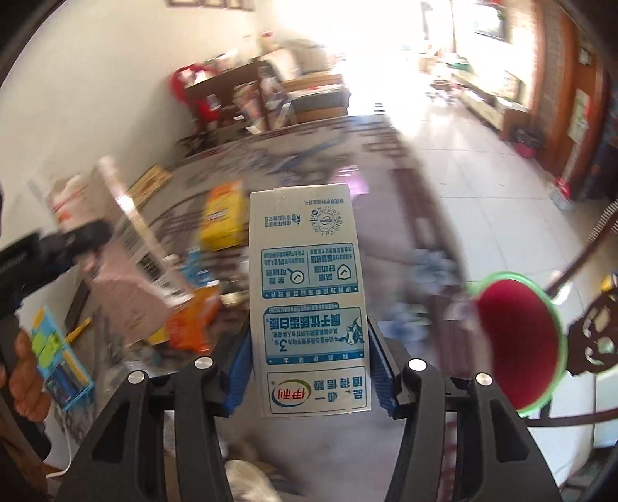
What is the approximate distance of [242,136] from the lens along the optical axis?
0.735 meters

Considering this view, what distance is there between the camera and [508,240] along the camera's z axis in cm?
102.2

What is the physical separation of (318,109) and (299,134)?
164.8 centimetres

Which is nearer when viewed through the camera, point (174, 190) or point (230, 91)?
point (174, 190)

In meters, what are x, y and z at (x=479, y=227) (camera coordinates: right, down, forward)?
(0.992, -0.191, 1.119)

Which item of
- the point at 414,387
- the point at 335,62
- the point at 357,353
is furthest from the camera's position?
the point at 335,62

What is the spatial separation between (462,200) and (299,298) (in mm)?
1561

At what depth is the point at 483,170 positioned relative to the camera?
1361mm

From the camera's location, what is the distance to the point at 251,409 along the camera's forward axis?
8.92 inches

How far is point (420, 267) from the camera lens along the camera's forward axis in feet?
0.914

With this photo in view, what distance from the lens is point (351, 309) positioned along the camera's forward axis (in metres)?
0.099

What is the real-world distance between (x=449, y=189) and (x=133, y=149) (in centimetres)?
174.8

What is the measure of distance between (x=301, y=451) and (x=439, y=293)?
9.43 inches

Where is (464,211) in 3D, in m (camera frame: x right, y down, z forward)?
(0.947, -0.301, 1.202)

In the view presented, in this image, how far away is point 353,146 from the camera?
462 mm

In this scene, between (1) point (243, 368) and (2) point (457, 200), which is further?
(2) point (457, 200)

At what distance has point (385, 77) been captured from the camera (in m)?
2.874

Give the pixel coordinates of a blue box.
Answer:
(58, 355)

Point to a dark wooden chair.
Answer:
[595, 336]
